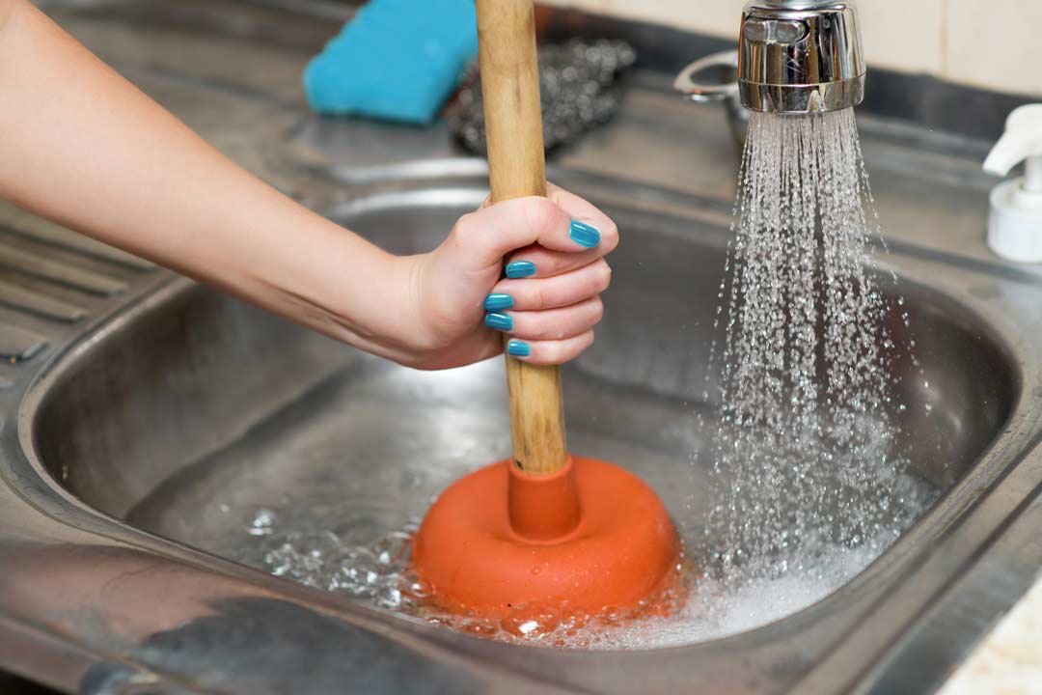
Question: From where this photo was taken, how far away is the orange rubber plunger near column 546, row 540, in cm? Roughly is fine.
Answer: Estimated at 92 cm.

